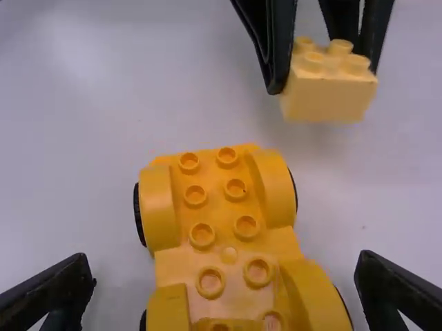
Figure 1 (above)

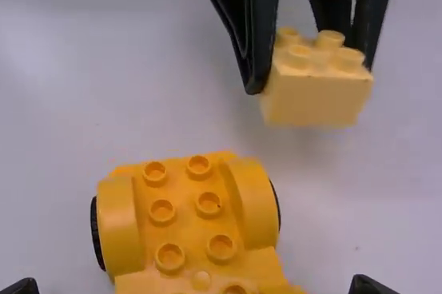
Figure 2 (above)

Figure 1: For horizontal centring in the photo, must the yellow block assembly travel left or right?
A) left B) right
A)

